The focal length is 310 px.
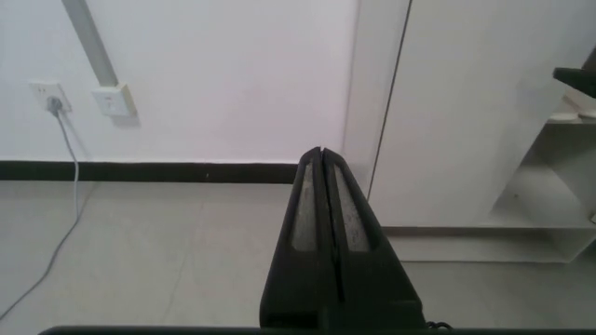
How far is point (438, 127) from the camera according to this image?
0.426 metres

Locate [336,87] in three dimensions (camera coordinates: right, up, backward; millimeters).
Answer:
(87, 177, -646)

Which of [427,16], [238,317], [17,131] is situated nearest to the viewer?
[427,16]

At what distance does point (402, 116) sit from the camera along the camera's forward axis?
0.412 metres

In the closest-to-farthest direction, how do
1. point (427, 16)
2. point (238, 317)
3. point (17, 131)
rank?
point (427, 16), point (238, 317), point (17, 131)

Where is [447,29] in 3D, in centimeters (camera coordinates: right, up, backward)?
(17.2, 16.1, -33.9)

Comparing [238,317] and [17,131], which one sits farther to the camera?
[17,131]

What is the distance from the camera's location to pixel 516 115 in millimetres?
416

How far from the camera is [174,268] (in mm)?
641

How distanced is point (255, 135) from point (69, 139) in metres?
0.459

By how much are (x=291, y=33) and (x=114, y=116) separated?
0.449 m

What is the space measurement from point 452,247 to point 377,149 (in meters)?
0.389

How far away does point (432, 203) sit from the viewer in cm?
53.0

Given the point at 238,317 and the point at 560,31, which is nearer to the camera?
the point at 560,31

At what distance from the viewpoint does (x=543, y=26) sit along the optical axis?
340mm

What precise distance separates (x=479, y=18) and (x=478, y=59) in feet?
0.161

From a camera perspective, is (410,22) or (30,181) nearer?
(410,22)

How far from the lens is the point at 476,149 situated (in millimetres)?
454

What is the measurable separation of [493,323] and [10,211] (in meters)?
1.122

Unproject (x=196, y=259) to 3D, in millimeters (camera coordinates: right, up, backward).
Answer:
(-217, -195, -657)

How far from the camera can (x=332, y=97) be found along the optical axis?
0.660 meters

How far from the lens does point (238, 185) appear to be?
80.3cm

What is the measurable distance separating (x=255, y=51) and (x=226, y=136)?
0.215m
